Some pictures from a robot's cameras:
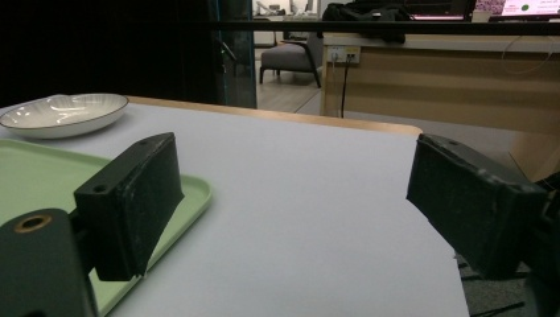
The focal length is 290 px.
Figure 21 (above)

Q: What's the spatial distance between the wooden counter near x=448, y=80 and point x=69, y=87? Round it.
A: About 61 in apart.
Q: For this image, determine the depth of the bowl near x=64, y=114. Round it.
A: Approximately 21 in.
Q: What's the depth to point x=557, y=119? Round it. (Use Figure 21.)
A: It's 50 in away.
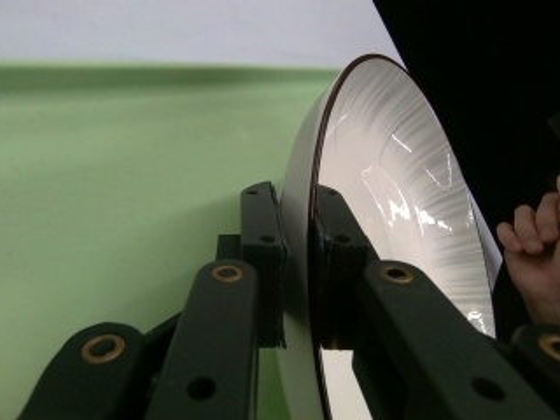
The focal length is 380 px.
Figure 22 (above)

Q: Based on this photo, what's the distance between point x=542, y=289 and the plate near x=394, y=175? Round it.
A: Around 12 in.
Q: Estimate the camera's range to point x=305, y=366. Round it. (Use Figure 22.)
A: I'd say 3 in.
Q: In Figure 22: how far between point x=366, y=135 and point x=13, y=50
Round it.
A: Approximately 6 in.
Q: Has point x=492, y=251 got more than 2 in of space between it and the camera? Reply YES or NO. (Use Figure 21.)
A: YES
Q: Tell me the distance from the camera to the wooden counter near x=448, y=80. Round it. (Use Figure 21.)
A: The camera is 52 in from the wooden counter near x=448, y=80.
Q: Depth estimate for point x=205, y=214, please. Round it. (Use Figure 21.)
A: Somewhere near 11 in.
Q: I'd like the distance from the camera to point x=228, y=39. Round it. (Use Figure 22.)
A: Point x=228, y=39 sits about 9 in away.
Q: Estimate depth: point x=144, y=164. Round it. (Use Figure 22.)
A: 6 in.
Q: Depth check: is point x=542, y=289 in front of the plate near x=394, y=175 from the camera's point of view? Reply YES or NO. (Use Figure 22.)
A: NO
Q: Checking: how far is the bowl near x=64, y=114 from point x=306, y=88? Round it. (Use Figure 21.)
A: roughly 113 in
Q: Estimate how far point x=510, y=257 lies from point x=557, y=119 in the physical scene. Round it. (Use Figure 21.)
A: They're about 66 in apart.
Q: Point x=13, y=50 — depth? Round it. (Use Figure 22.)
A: Point x=13, y=50 sits about 5 in away.
